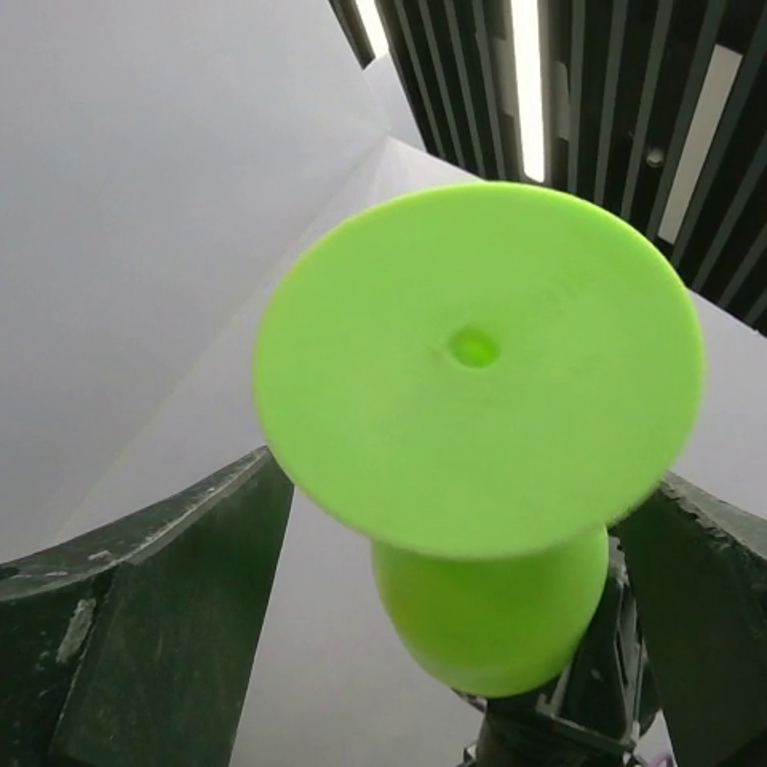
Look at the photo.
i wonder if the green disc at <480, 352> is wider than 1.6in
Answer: Yes
